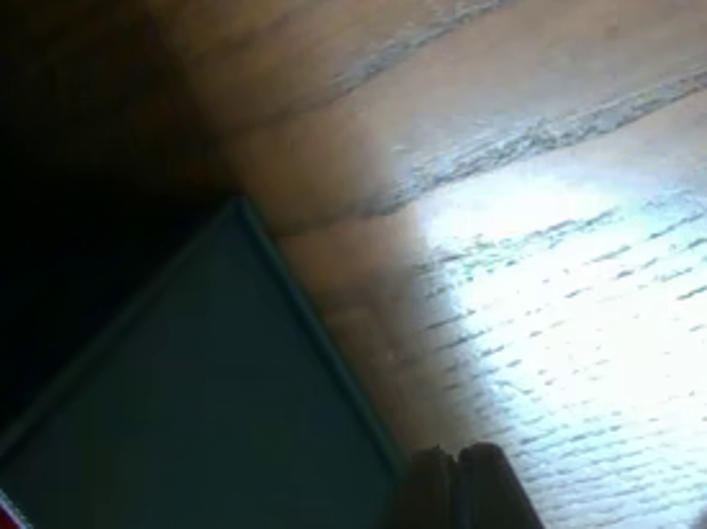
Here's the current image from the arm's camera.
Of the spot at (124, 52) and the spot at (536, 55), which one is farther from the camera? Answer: The spot at (124, 52)
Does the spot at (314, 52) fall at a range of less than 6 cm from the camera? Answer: No
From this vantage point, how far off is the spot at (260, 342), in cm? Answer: 15.7 cm
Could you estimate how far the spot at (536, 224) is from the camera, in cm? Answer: 16.3 cm
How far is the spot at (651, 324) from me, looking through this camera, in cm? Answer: 16.8 cm
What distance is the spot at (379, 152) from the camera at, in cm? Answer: 16.6 cm
